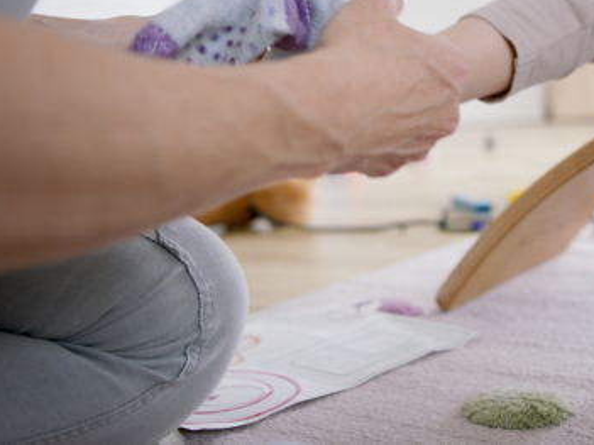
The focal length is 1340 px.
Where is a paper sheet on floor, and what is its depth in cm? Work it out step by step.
Pixel: (315, 361)
Edges: (183, 425), (471, 330)
Size in pixels = √((471 - 183)² + (425 - 330)²) = 303 px
Actual size ≈ 21.0 cm
Distance = focal length · actual size / size in pixels = 1340 · 21.0 / 303 = 92.9 cm
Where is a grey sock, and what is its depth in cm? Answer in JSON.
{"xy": [254, 9], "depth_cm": 70.0}
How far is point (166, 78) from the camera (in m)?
0.570
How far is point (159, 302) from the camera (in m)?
0.733
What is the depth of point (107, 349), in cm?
72.7
